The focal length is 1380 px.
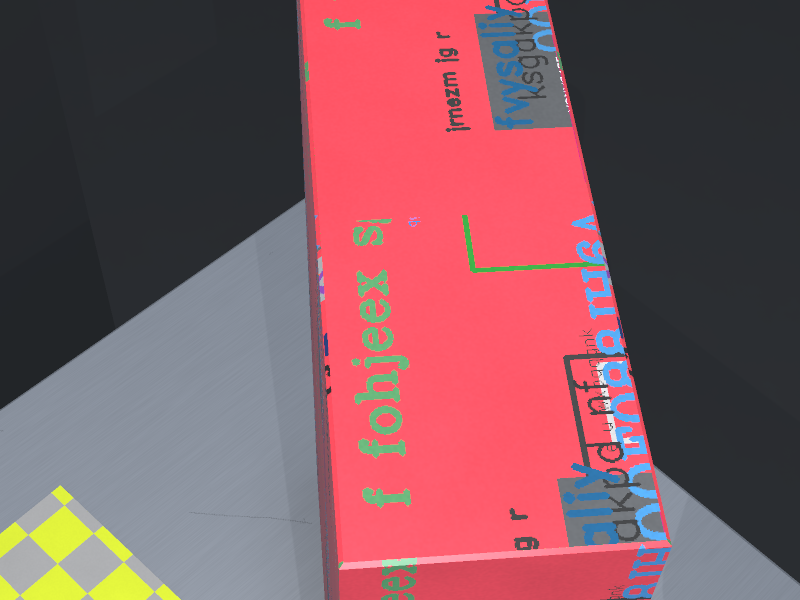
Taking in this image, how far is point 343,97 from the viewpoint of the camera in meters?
0.280

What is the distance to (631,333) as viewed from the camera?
167.2 cm

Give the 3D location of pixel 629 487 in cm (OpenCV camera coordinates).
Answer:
(3.8, 3.1, 22.8)

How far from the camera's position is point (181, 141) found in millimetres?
1843

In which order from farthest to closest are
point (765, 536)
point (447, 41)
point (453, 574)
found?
1. point (765, 536)
2. point (447, 41)
3. point (453, 574)

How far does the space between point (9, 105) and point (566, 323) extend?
68.5cm

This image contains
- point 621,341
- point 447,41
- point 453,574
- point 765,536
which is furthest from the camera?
point 765,536

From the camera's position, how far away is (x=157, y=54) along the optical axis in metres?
1.942

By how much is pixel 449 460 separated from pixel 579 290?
0.143ft

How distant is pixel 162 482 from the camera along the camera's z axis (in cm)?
57.1

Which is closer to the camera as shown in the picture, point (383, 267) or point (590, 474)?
point (590, 474)

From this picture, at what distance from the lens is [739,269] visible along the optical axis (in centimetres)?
173.6

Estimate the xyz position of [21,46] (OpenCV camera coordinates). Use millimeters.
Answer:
(-231, -155, 840)

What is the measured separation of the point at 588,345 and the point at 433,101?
6.6 cm

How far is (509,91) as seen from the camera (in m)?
0.282

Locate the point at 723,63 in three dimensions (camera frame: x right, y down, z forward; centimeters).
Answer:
(46.1, -33.7, 196.1)

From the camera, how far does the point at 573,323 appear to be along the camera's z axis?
0.247 metres

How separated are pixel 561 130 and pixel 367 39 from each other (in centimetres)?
4.7

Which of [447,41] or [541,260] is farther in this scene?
[447,41]

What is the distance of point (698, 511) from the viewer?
0.569m

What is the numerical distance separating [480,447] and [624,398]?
0.027 meters

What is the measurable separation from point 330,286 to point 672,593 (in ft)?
1.119
